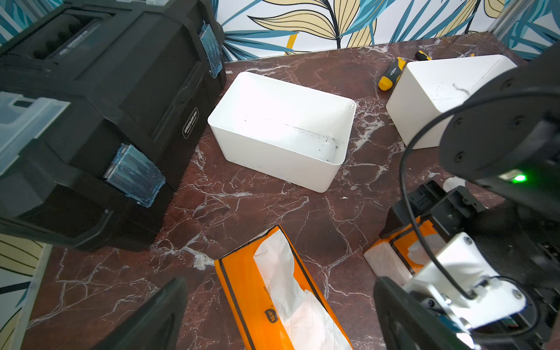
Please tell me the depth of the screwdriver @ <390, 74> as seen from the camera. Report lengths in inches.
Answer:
The depth is 18.5 in.
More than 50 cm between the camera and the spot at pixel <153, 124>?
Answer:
no
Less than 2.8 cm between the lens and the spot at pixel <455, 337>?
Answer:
no
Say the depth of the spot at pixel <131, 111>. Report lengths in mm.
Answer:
It's about 224 mm away.
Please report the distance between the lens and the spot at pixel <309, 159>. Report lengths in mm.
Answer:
Approximately 275 mm.
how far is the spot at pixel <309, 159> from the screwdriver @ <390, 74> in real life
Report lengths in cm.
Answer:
approx 36.3 cm
